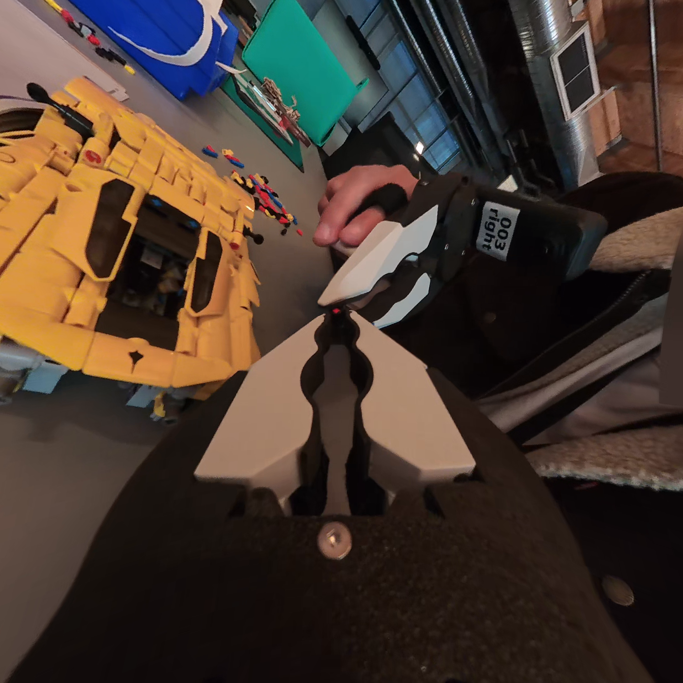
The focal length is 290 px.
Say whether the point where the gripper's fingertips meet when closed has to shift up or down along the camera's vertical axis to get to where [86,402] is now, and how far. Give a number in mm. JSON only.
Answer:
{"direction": "down", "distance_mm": 40}

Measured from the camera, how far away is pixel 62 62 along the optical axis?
0.797 ft

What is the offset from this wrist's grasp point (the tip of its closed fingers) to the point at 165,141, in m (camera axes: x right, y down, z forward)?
(-0.098, -0.097, 0.007)

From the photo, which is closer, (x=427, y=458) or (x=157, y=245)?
(x=427, y=458)

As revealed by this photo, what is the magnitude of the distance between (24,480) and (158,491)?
79mm

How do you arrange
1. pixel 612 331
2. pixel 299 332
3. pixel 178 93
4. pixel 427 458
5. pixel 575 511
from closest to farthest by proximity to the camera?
1. pixel 427 458
2. pixel 299 332
3. pixel 575 511
4. pixel 612 331
5. pixel 178 93

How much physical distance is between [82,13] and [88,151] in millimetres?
406

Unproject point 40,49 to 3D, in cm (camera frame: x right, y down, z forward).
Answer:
(-24.3, -23.5, 23.1)

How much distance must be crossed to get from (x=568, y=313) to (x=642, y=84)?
457.0 centimetres

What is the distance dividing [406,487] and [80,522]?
0.380ft

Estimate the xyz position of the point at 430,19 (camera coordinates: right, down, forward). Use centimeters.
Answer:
(138.6, -499.5, 443.9)

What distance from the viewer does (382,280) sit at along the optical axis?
0.209 metres

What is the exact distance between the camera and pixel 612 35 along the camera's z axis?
9.880 ft

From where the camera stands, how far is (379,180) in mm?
201

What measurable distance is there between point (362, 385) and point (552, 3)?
418.7 centimetres

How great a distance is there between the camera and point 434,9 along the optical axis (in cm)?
431.9

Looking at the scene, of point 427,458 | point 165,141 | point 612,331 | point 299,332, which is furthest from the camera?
point 612,331

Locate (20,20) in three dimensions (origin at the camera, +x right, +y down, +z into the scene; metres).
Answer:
(-0.260, -0.260, 0.232)

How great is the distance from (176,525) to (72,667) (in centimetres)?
1.9

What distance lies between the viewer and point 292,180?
595 mm

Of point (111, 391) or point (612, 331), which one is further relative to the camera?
point (612, 331)

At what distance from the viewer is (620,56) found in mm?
2964

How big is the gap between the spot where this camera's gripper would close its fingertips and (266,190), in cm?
36.8

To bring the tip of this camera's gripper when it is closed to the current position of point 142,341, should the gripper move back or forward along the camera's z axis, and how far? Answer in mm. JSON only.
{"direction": "back", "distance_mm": 54}

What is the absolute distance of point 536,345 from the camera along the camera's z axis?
12.57 inches

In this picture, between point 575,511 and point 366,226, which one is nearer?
point 366,226

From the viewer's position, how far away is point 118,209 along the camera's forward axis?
0.112 metres
